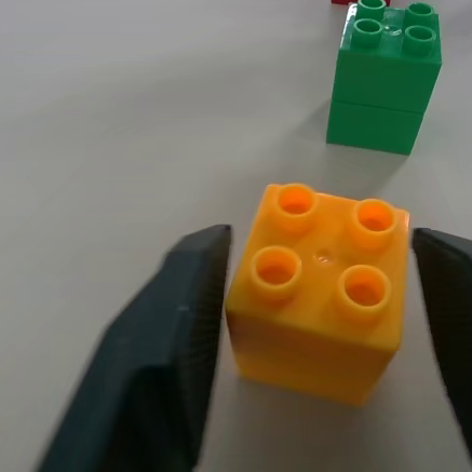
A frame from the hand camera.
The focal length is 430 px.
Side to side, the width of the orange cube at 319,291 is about 3.3 cm.
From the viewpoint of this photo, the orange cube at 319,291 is 8.3 cm away.
